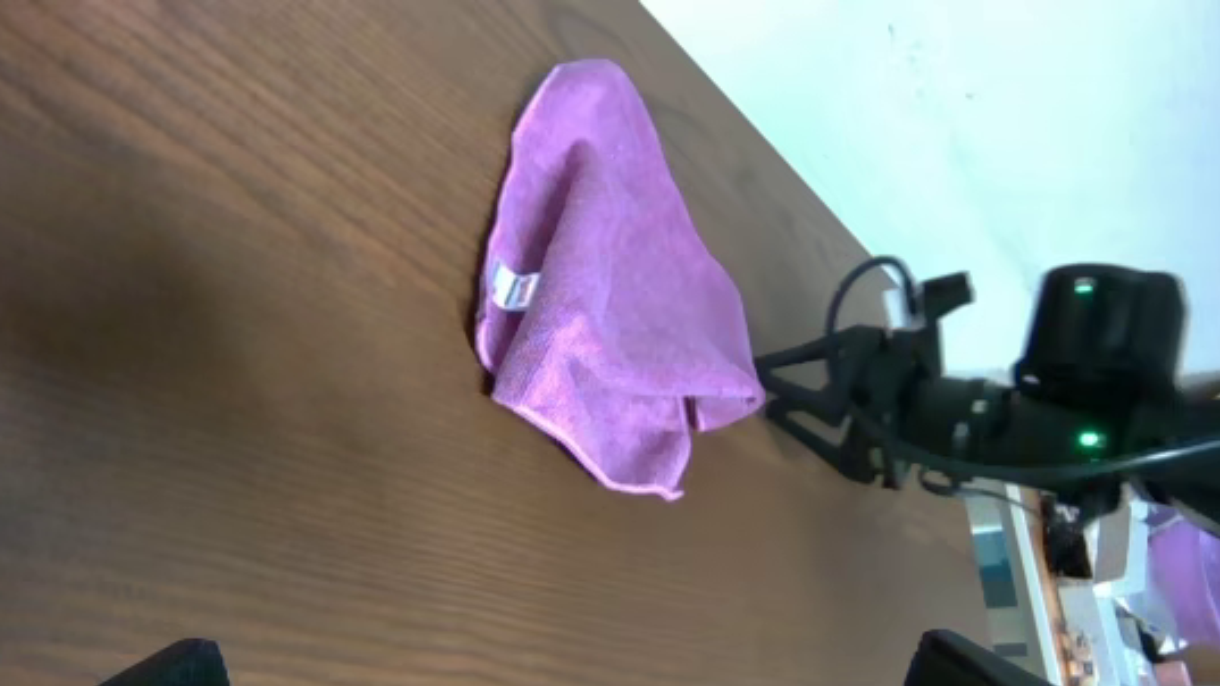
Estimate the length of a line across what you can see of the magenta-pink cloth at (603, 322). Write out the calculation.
Physical size ~ 21.0 cm
Edge pixels: (513, 139), (680, 477)
Size in pixels = sqrt((680 - 513)**2 + (477 - 139)**2) = 377 px
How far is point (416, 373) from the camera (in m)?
0.316
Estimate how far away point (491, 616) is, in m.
0.315
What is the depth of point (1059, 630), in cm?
110.6
